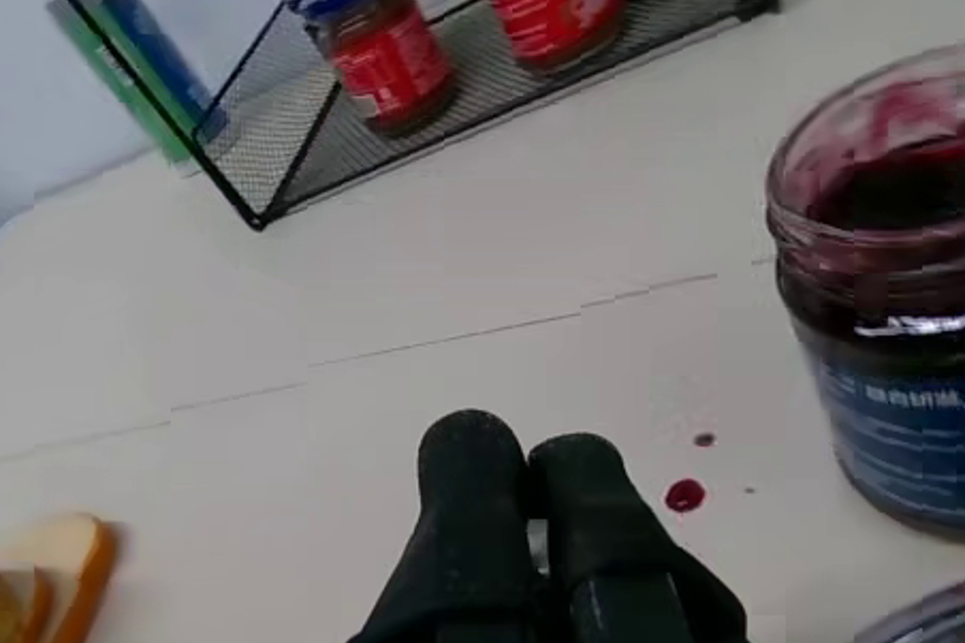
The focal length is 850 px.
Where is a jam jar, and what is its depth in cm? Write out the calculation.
Position in the image: (385, 52)
Edges: (338, 69), (427, 23)
Span in the image = √((427 − 338)² + (69 − 23)²) = 100 px
Actual span ≈ 5.2 cm
Depth = focal length × actual span ÷ span in the image = 850 × 5.2 ÷ 100 = 44.2 cm
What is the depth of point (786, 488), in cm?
20.1
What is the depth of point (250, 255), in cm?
46.7
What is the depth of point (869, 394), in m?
0.15
